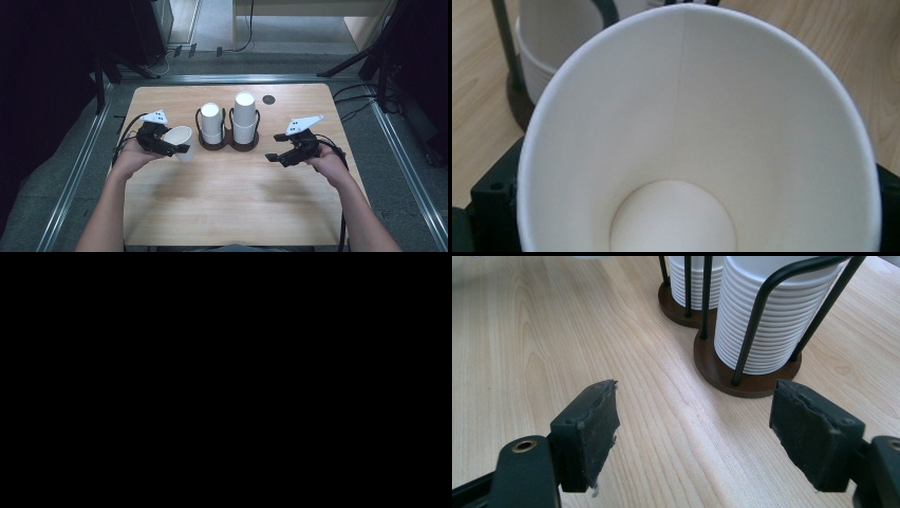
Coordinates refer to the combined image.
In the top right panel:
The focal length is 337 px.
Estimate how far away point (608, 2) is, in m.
0.12
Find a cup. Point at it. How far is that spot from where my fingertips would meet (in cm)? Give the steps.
Where the fingertips would meet: at (668, 167), depth: about 11.4 cm
Cup: at (699, 184), depth: about 12.5 cm
Ahead = object depth - fingertip depth = 12.5 - 11.4 = 1.1 cm
Right of the fingertips: about 1.3 cm
Down from the fingertips: about 0.7 cm
Total distance = sqrt(ahead^2 + right^2 + down^2) = sqrt(1.1^2 + 1.3^2 + 0.7^2) = 1.8 cm
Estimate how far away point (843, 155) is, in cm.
6.8
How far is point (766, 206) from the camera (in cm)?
9.1
